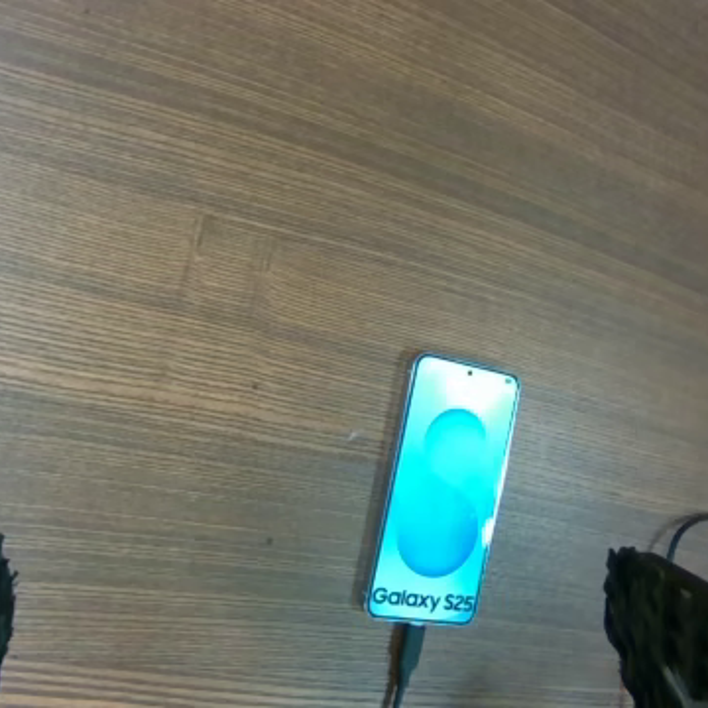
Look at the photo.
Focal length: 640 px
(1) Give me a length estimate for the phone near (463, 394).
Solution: 14.4 centimeters.
